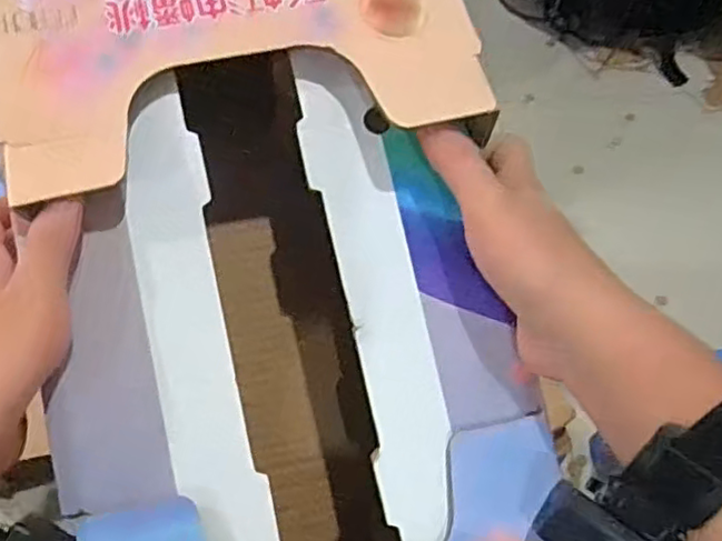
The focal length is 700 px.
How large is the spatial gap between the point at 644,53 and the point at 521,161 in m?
1.194

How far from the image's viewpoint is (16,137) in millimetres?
331

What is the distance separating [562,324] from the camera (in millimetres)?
331

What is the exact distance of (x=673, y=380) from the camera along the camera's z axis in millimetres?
309

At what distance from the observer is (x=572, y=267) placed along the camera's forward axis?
33.5cm

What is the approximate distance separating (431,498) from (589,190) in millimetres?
1031

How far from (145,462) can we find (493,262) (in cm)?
19.5

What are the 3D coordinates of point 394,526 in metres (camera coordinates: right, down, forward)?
(0.016, 0.129, 0.346)

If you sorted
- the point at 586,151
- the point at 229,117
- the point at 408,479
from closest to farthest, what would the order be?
the point at 408,479 < the point at 229,117 < the point at 586,151

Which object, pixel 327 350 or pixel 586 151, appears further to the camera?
pixel 586 151

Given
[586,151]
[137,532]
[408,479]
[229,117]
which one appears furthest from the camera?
[586,151]

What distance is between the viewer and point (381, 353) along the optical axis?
1.185 feet

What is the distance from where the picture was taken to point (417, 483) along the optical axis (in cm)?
35.4

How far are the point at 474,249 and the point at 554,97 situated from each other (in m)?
1.115

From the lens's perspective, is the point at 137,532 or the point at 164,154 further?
the point at 164,154

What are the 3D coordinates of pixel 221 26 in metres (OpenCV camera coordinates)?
(-0.074, -0.127, 0.371)

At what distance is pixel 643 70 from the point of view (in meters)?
1.462

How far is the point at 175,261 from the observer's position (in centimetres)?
34.7

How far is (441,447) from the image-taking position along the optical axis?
0.359 m

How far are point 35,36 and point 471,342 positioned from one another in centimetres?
27.4

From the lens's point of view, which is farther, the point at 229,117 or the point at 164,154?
the point at 229,117

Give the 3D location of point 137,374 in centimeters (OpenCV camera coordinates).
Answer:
(-11.1, 5.2, 33.2)

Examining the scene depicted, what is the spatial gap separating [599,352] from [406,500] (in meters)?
0.118
